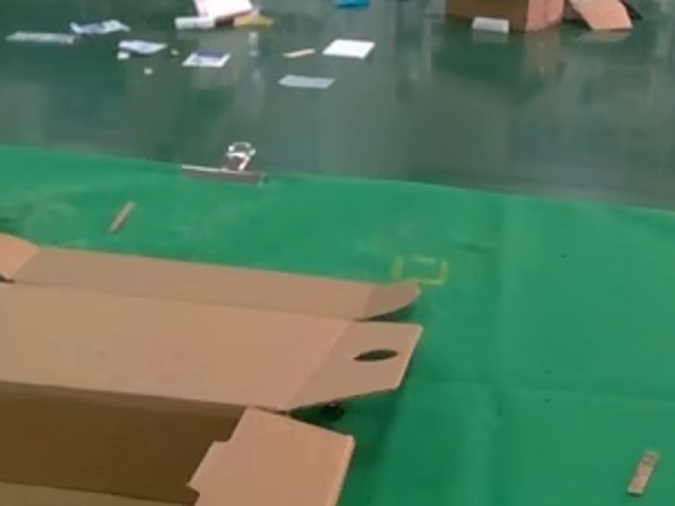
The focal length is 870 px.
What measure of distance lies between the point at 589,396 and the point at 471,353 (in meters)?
0.078

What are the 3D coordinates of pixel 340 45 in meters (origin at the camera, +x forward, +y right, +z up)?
(3.696, 0.020, 0.884)

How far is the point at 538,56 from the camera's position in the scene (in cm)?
365.5

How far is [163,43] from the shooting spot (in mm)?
3677

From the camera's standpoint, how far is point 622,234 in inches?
26.56

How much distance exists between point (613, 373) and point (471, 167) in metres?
2.202

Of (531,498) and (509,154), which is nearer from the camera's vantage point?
(531,498)

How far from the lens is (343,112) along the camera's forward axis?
10.031ft

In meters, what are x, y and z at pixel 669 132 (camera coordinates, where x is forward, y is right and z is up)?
(2.918, 1.167, 0.424)

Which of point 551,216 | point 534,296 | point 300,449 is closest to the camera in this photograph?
point 300,449

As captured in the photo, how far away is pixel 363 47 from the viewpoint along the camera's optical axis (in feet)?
12.029

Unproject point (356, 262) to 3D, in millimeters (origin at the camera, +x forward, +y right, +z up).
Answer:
(647, 16, -7)

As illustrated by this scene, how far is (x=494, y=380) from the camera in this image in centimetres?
51.2

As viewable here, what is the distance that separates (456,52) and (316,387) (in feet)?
11.008

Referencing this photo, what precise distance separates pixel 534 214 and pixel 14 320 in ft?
1.287

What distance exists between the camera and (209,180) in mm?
772

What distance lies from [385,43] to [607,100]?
41.13 inches

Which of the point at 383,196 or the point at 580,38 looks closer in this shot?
the point at 383,196

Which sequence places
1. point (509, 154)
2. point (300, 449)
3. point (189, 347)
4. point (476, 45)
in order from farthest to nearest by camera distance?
point (476, 45) > point (509, 154) > point (189, 347) > point (300, 449)

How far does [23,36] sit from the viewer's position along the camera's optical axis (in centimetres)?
368.0

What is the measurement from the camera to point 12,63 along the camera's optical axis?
3.414 metres

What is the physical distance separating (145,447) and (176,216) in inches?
12.22

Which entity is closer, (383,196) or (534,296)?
(534,296)
